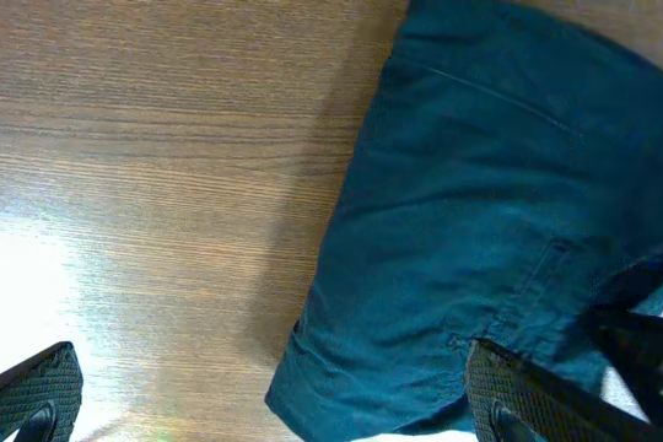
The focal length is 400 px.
Q1. 200 millimetres forward along the gripper axis — would that still leave it short of the cloth at (497, 231)?
A1. No.

Q2. Does the cloth at (497, 231) lie left or right of the jaws? Tell me briefly.
A2. Relative to my fingers, the cloth at (497, 231) is on my right.

